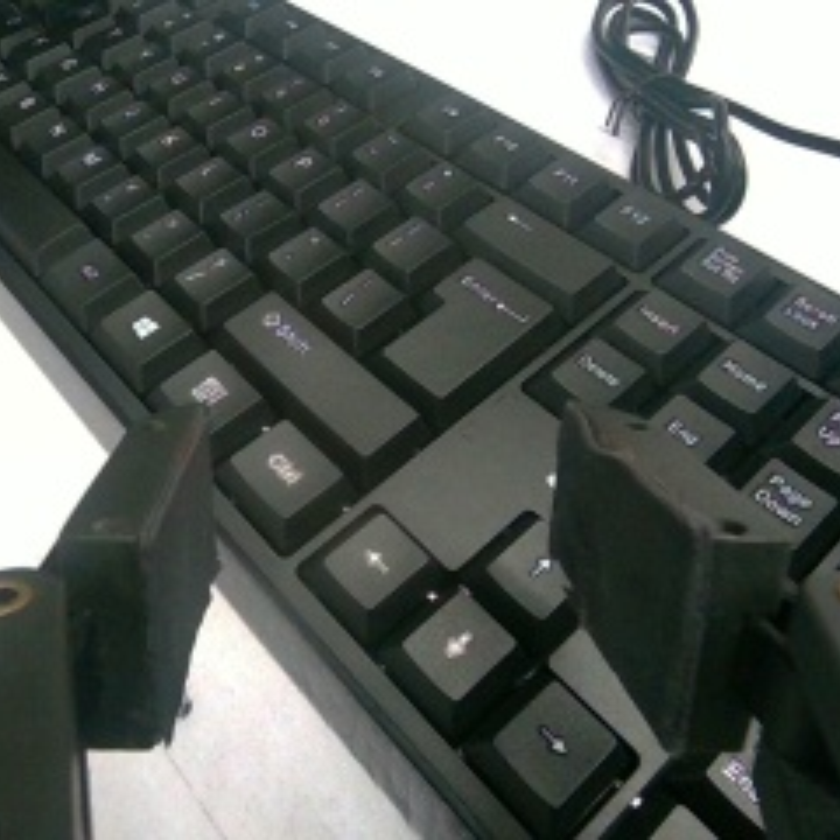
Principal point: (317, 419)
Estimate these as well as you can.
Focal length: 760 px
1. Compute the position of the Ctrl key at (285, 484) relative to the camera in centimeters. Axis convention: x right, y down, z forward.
-0.6, 1.2, 13.7
